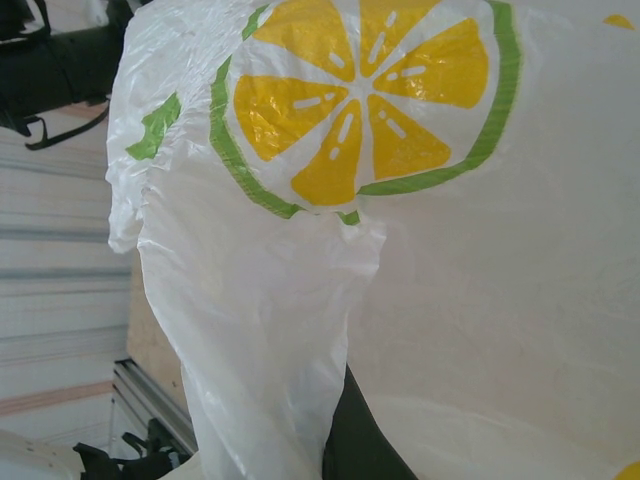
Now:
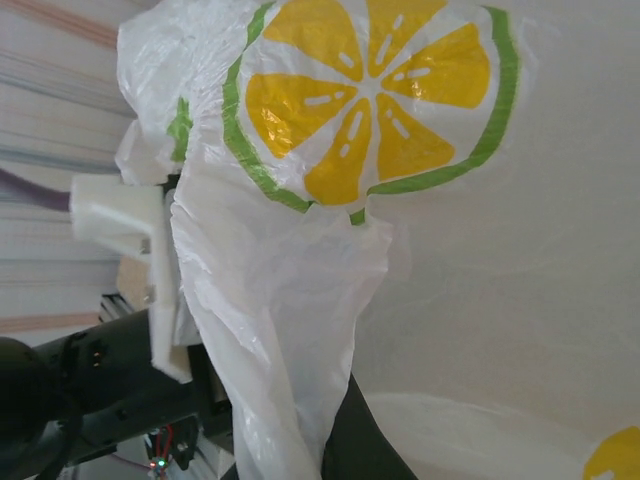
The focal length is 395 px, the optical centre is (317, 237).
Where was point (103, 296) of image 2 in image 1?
[115, 363]
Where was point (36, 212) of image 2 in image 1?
[44, 286]
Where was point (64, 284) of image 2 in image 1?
[76, 355]
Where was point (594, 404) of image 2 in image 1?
[605, 415]
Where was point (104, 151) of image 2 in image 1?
[106, 219]
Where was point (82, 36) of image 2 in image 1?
[78, 116]
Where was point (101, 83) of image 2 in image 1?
[98, 156]
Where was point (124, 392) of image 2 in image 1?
moved
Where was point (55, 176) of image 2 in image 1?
[60, 249]
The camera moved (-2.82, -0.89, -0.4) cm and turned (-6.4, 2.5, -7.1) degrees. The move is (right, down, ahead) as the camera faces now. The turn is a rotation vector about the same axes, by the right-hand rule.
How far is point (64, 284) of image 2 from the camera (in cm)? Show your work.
Same point in image 1: (76, 355)
Lens distortion: small
Without the rotation = (76, 355) rotated by (6.4, -2.5, 7.1) degrees = (47, 279)
Shift in x = 47 - 64 = -17 px
Pixels from centre = 47 - 317 = -270 px
Depth = (focal length · move right - pixels from centre · move ahead) / shift = (395 · (-2.82) - (-270) · (-0.4)) / (-17) = (-1113.9 - 108) / (-17) = -1221.9 / (-17) = 71.9 cm
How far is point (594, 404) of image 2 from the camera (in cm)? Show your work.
Same point in image 1: (605, 415)
Lens distortion: small
Without the rotation = (605, 415) rotated by (6.4, -2.5, 7.1) degrees = (548, 390)
Shift in x = 548 - 594 = -46 px
Pixels from centre = 548 - 317 = 231 px
Depth = (focal length · move right - pixels from centre · move ahead) / shift = (395 · (-2.82) - 231 · (-0.4)) / (-46) = (-1113.9 - (-92.4)) / (-46) = -1021.5 / (-46) = 22.2 cm
